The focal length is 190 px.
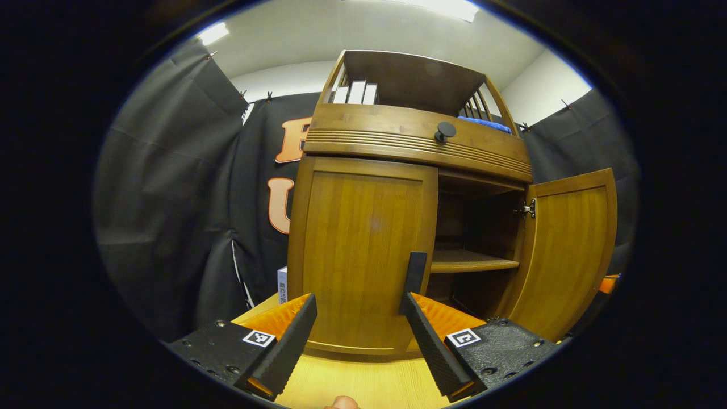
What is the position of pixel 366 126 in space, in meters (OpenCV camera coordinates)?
(0.009, -0.197, 0.352)

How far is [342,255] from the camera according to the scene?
333 millimetres

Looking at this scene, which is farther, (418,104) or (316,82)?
(316,82)

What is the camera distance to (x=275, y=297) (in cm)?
70.3

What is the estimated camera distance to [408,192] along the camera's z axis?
34.0 centimetres

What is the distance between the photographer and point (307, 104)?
93.8cm

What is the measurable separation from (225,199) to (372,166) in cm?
90.9

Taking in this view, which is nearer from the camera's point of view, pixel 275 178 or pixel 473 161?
pixel 473 161

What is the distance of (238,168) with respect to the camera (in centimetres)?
86.3

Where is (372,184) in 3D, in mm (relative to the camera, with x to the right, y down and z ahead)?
(20, -50, 342)

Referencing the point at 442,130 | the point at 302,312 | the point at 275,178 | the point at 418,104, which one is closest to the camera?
the point at 302,312

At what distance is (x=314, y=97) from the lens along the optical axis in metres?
0.95

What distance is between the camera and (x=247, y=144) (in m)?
0.89

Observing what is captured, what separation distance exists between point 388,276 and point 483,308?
16.62 inches

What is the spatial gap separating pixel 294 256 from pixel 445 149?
39.7cm

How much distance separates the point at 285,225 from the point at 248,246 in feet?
1.02

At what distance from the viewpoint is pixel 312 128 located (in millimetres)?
358

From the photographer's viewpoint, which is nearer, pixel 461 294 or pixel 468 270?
pixel 468 270

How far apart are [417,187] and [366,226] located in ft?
0.43

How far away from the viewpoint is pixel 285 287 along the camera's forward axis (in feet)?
1.75

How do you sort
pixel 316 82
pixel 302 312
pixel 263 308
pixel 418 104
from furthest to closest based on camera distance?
1. pixel 316 82
2. pixel 418 104
3. pixel 263 308
4. pixel 302 312

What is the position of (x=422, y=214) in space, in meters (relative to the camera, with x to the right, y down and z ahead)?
(0.118, 0.014, 0.338)

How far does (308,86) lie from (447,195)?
4.577 feet
